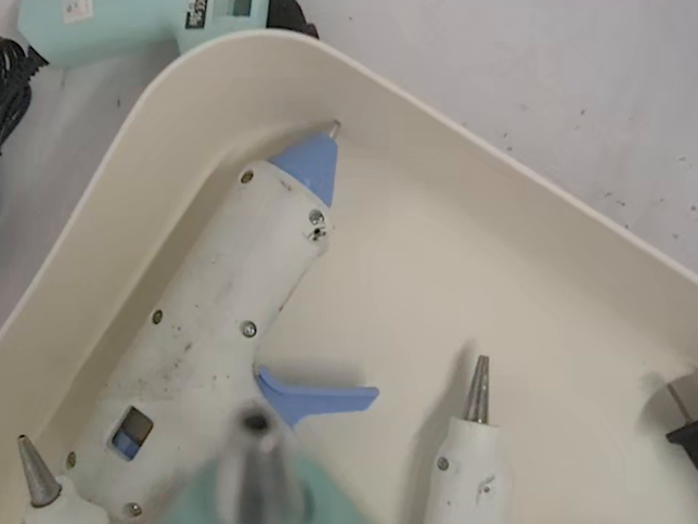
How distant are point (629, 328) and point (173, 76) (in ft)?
0.624

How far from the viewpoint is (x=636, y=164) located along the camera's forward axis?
303mm

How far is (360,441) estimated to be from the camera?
0.293 metres

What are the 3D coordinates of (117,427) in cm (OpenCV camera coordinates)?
(-8.4, 5.7, 25.5)

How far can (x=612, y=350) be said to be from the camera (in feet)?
0.965

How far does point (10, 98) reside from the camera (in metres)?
0.311

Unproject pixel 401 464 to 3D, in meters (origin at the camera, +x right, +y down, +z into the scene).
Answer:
(0.019, 0.075, 0.291)

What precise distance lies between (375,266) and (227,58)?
10.1 cm

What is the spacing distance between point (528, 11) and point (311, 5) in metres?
0.089

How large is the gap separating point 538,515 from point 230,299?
13.9 centimetres

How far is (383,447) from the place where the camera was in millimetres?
293

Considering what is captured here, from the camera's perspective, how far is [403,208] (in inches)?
12.04

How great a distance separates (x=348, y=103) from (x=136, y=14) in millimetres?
101

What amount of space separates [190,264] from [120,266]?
1.42 inches

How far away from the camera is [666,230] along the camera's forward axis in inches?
11.77

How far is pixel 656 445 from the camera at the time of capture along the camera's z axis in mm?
289

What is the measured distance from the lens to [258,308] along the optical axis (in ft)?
0.866

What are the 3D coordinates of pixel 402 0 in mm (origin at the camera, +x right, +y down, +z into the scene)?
(21, -103, 317)

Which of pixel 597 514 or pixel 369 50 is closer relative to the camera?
pixel 597 514

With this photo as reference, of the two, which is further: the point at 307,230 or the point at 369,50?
the point at 369,50

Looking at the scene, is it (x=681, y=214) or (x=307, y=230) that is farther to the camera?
(x=681, y=214)
